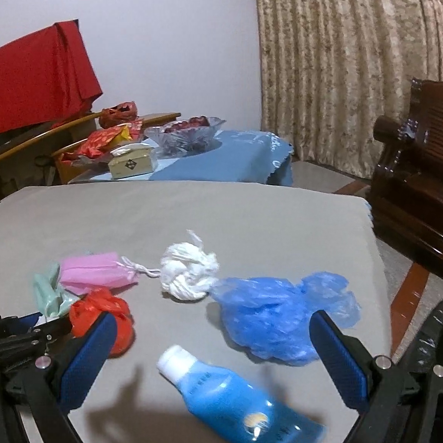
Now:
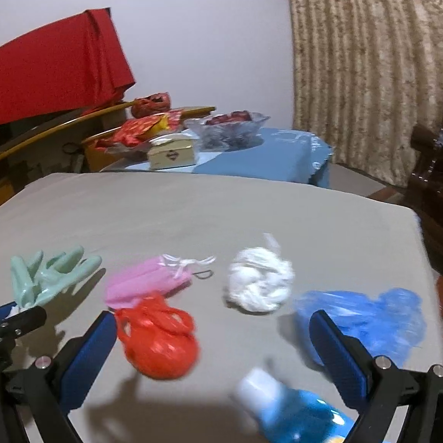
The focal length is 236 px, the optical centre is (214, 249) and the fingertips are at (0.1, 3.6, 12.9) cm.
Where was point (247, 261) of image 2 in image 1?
[173, 254]
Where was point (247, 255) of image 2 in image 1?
[173, 249]
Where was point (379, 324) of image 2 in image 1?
[293, 305]
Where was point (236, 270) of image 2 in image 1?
[165, 263]
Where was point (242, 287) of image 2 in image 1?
[171, 279]
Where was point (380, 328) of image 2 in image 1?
[294, 309]
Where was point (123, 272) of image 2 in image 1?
[75, 271]
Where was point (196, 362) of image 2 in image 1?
[130, 343]
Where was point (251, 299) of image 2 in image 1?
[180, 289]
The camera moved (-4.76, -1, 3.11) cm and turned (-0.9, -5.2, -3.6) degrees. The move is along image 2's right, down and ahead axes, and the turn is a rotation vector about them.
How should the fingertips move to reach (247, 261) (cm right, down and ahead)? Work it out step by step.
In image 1: (173, 254)
Lens distortion: small
Without the rotation = (173, 254) rotated by (0.9, 5.2, 3.6) degrees = (195, 248)
Disparity in x = 195 - 247 = -52 px
Pixels from centre = 195 - 214 = -19 px
Depth = (focal length * move right - pixels from centre * move ahead) / disparity = (236 * (-4.76) - (-19) * 3.11) / (-52) = (-1123.36 - (-59.09)) / (-52) = -1064.27 / (-52) = 20.5 cm
Right of the camera = (x - centre x) * depth / focal length = (247 - 214) * 20.5 / 236 = 2.9 cm
Down from the camera = (y - centre y) * depth / focal length = (261 - 249) * 20.5 / 236 = 1.0 cm
From the fingertips = (right, down, depth) - fingertips = (2.9, 1.0, 20.5) - (0.1, 3.6, 12.9) = (2.8, -2.6, 7.6) cm
Between the fingers? no
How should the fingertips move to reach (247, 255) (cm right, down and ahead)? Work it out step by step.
In image 1: (173, 249)
Lens distortion: small
Without the rotation = (173, 249) rotated by (0.9, 5.2, 3.6) degrees = (195, 243)
Disparity in x = 195 - 247 = -52 px
Pixels from centre = 195 - 214 = -19 px
Depth = (focal length * move right - pixels from centre * move ahead) / disparity = (236 * (-4.76) - (-19) * 3.11) / (-52) = (-1123.36 - (-59.09)) / (-52) = -1064.27 / (-52) = 20.5 cm
Right of the camera = (x - centre x) * depth / focal length = (247 - 214) * 20.5 / 236 = 2.9 cm
Down from the camera = (y - centre y) * depth / focal length = (255 - 249) * 20.5 / 236 = 0.5 cm
From the fingertips = (right, down, depth) - fingertips = (2.9, 0.5, 20.5) - (0.1, 3.6, 12.9) = (2.8, -3.1, 7.6) cm
Between the fingers? no
